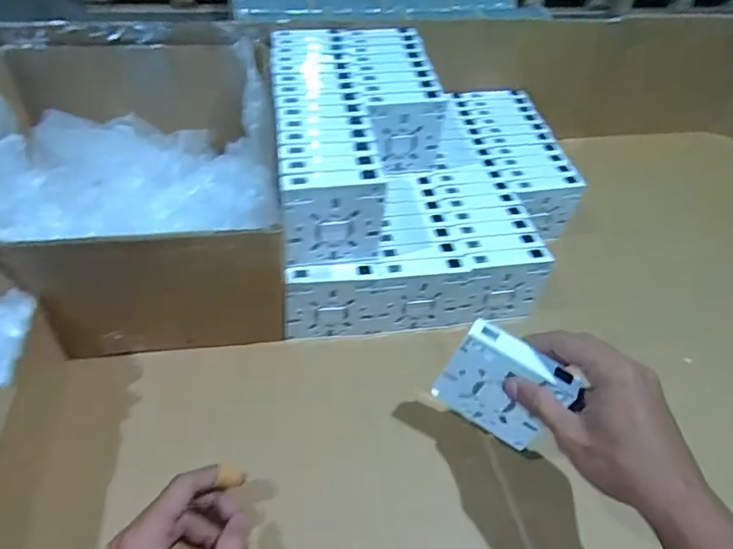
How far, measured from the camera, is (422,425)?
0.473 m

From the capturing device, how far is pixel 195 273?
1.470 ft

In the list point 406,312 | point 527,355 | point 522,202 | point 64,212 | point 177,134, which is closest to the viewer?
point 527,355

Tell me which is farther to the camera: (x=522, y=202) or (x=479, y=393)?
(x=522, y=202)

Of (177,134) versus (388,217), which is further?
(177,134)

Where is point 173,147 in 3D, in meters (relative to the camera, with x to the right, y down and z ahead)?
(-0.238, -0.157, 0.628)

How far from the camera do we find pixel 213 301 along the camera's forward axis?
1.549ft

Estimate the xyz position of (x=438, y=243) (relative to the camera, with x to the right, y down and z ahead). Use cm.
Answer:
(7.0, -3.1, 51.6)

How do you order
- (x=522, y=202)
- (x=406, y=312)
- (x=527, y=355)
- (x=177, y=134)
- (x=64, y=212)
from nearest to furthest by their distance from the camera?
1. (x=527, y=355)
2. (x=64, y=212)
3. (x=406, y=312)
4. (x=522, y=202)
5. (x=177, y=134)

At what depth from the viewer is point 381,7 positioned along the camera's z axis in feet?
8.163

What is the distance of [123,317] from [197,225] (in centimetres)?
10.7

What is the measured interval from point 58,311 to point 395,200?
0.334m

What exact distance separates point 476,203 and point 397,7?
2265mm

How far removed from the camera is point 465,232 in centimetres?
53.2

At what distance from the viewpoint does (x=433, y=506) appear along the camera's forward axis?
427mm

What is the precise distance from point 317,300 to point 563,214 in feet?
1.099

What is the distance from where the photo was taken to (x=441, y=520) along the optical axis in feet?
1.376

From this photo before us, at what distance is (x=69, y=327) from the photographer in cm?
44.5

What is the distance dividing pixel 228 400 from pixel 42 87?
44.8cm

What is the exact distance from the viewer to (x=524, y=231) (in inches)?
21.32

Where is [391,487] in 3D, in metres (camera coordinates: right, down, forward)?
(0.020, 0.176, 0.434)

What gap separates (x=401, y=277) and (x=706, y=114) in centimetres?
65.4

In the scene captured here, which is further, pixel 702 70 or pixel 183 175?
pixel 702 70
